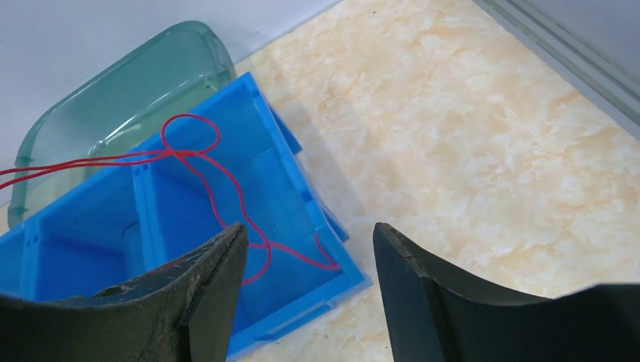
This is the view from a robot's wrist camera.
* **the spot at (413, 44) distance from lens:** 434 mm.
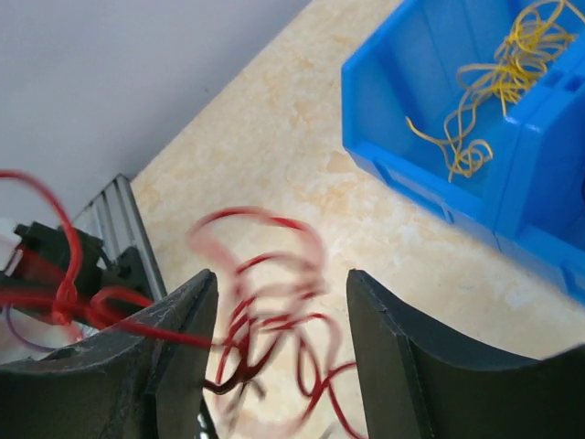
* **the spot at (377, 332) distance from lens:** 103 mm.
